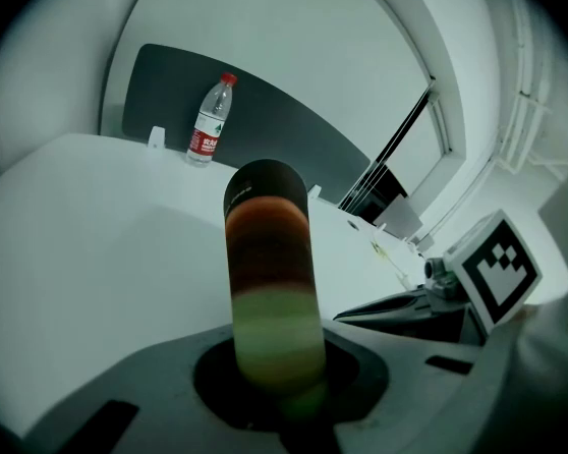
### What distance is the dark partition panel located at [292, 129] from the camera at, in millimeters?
409 mm

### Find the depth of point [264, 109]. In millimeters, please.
350 mm

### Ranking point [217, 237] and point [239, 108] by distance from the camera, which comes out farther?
Point [239, 108]

